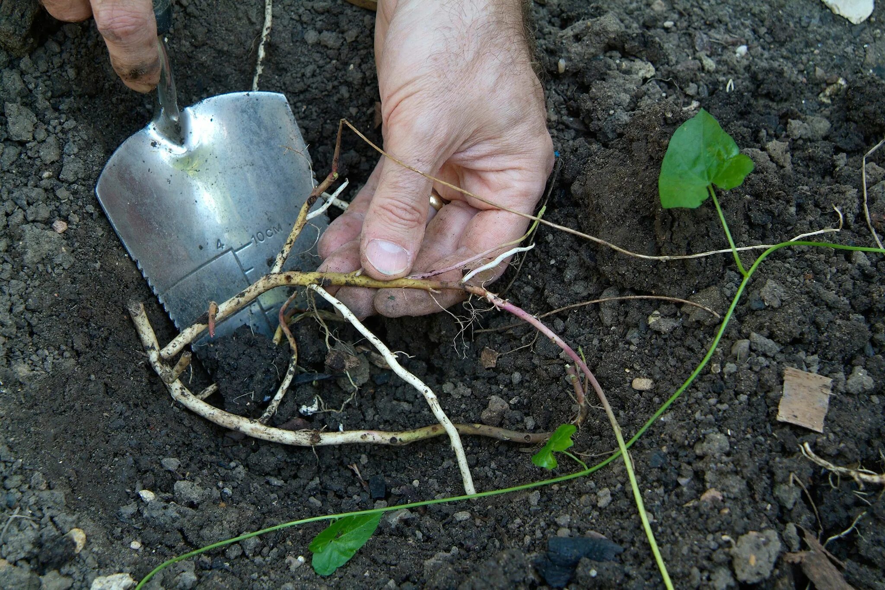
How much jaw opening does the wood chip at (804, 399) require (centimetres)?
2.3 centimeters
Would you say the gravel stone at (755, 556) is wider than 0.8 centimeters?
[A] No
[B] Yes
B
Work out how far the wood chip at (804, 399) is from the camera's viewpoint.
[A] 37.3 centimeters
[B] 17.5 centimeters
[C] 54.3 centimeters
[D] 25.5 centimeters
A
